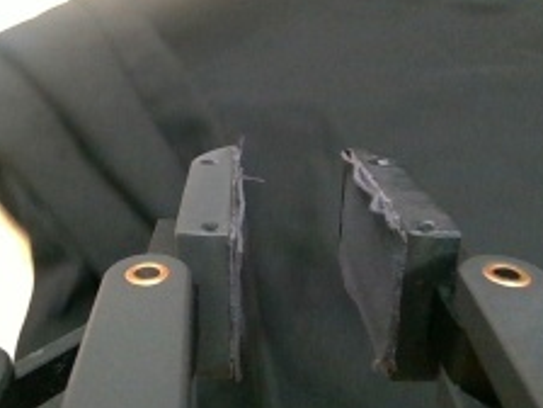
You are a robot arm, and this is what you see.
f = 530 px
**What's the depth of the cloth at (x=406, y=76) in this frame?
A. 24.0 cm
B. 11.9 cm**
A.

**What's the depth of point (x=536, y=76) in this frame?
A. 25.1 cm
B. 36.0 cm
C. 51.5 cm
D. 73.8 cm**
A.

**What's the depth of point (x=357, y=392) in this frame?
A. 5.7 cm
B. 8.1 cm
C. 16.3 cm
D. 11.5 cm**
C.

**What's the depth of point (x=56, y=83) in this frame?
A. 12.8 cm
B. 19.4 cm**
B.

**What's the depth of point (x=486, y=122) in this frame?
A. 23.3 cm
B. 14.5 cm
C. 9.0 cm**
A.

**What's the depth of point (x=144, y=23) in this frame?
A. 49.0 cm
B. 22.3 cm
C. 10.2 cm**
B.

